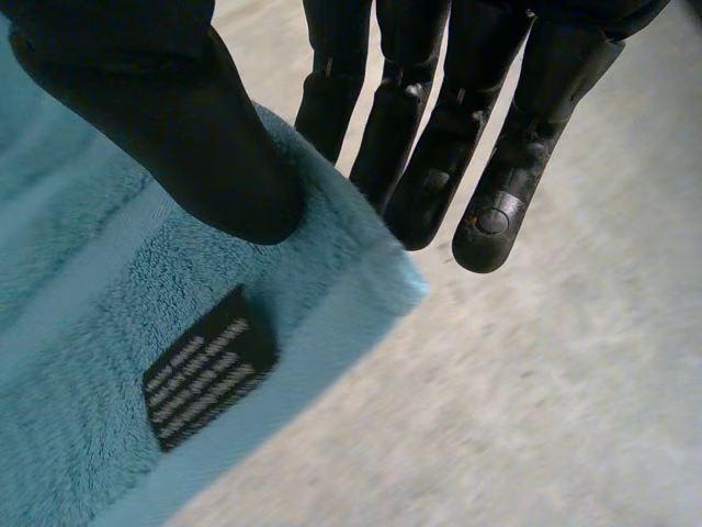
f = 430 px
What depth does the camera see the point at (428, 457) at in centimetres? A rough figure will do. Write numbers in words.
sixty centimetres
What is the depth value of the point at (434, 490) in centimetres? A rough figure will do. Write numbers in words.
sixty centimetres
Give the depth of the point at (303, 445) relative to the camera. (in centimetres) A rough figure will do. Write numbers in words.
fifty-seven centimetres
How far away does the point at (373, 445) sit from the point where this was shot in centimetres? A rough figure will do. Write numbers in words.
fifty-nine centimetres
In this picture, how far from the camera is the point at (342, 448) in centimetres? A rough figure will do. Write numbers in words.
fifty-eight centimetres
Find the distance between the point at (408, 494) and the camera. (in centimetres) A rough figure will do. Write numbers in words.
sixty centimetres
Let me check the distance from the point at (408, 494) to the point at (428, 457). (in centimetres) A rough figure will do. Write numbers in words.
six centimetres
